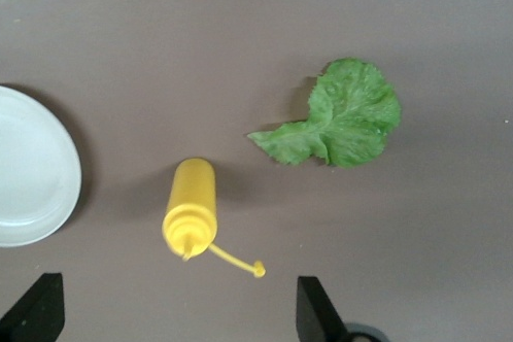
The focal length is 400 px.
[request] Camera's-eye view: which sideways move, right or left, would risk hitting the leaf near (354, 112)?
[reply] right
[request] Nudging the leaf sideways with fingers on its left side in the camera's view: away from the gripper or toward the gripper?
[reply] away from the gripper
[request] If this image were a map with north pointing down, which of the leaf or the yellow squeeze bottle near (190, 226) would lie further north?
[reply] the yellow squeeze bottle
